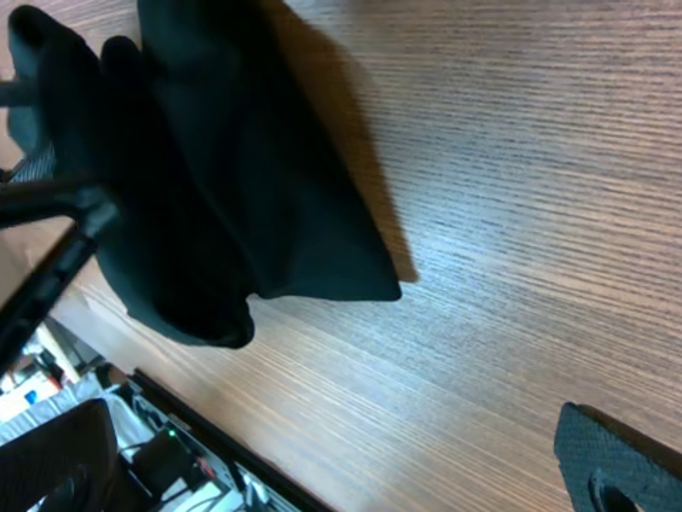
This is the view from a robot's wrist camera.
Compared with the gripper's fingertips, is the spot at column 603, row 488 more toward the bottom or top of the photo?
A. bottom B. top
A
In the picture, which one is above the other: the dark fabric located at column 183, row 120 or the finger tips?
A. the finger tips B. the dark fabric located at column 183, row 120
B
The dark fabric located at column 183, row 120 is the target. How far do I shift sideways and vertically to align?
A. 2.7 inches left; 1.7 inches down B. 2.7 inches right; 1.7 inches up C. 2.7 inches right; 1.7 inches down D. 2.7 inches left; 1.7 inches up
D
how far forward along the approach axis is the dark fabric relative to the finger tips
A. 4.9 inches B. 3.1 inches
A
